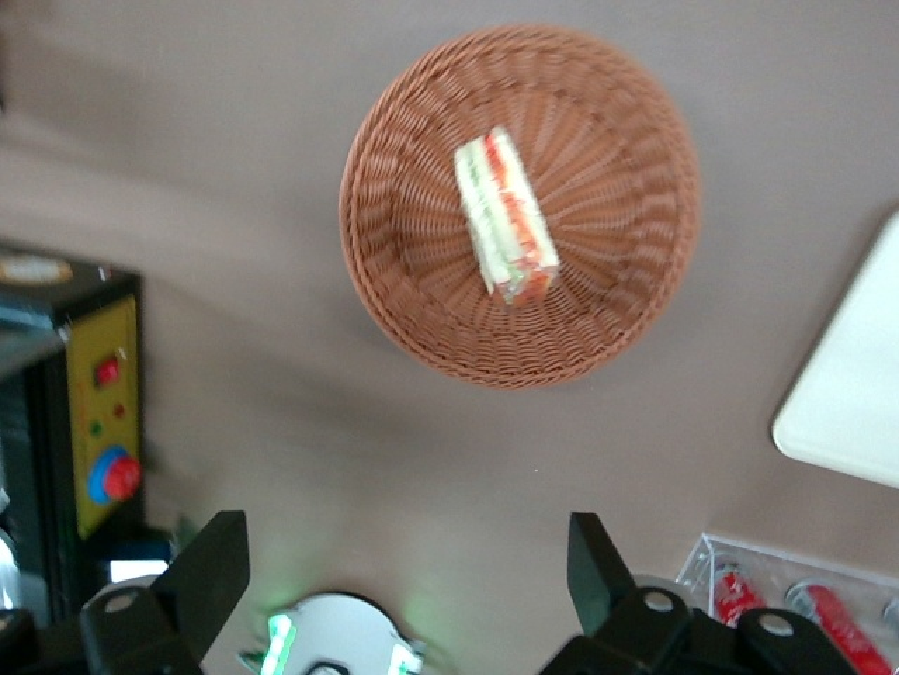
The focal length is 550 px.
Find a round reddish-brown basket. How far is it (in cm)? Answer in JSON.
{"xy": [409, 296], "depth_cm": 51.2}
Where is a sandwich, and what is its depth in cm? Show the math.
Position in the image: (506, 214)
Edges: (469, 231), (537, 205)
Apparent size = √((537 − 469)² + (231 − 205)²) = 73 px
Real size ≈ 5.6 cm
Depth = focal length × real size / apparent size = 550 × 5.6 / 73 = 42.2 cm
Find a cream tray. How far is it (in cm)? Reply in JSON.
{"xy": [850, 381], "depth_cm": 52.8}
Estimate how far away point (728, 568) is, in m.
0.595
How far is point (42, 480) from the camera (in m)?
0.491
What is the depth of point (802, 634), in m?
0.092
